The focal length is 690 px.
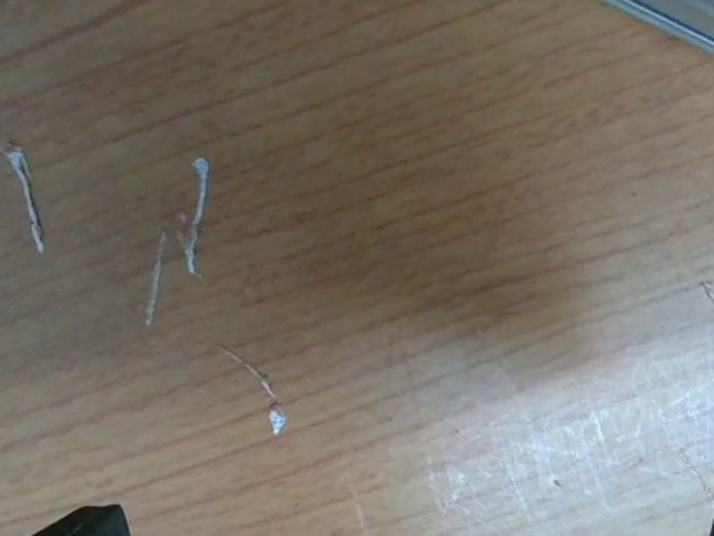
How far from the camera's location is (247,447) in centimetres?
13.3

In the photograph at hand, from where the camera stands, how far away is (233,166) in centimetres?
12.1

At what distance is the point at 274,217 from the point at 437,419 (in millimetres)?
48

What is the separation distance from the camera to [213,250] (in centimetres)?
12.5

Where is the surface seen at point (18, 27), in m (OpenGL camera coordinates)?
(-0.056, 0.040, -0.119)

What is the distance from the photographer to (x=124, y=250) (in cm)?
12.6

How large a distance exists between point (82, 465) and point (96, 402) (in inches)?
0.56

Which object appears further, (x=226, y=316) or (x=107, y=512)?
(x=226, y=316)

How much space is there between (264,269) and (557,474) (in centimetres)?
6.9

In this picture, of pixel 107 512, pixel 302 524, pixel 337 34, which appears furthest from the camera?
pixel 302 524

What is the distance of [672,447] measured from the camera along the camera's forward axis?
0.413ft

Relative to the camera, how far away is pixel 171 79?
11.9 centimetres

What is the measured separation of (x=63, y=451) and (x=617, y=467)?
10.9cm

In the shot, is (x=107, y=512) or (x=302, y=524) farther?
(x=302, y=524)

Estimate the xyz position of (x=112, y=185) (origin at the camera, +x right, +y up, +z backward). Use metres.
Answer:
(-0.042, 0.014, -0.124)

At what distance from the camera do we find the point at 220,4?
0.378ft

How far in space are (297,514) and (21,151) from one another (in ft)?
0.276

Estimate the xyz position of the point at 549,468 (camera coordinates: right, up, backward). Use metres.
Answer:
(0.038, -0.039, -0.129)

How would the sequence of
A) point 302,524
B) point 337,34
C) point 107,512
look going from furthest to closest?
1. point 302,524
2. point 337,34
3. point 107,512

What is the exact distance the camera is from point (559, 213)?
0.118m

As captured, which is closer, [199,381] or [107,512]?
[107,512]

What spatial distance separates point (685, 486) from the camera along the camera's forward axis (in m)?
0.127
